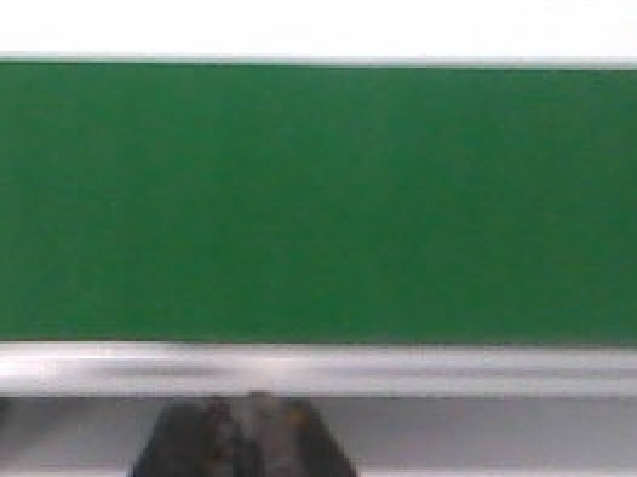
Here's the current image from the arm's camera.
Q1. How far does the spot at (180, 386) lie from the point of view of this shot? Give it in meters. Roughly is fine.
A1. Around 0.36 meters.

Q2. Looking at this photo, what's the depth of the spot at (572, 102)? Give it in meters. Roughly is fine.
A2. Around 0.45 meters.

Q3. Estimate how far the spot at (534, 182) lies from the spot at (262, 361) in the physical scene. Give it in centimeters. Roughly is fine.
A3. Around 13 centimeters.

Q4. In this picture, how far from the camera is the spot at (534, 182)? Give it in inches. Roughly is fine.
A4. Around 17 inches.

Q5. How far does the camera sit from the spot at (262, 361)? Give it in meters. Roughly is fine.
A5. Around 0.35 meters.

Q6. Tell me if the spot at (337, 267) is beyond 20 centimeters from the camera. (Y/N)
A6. Y.

